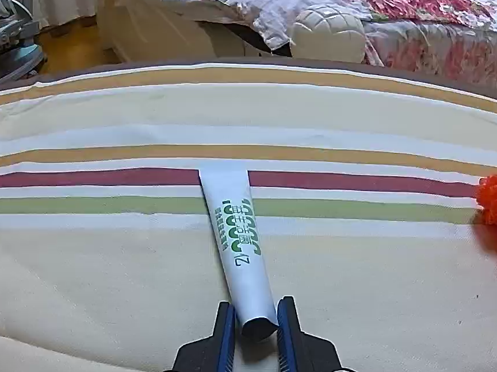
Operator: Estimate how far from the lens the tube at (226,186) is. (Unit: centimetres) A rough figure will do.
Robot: 16 cm
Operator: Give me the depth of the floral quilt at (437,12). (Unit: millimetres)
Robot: 508 mm
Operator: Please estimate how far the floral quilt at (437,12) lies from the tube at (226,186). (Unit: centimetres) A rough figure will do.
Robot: 62 cm
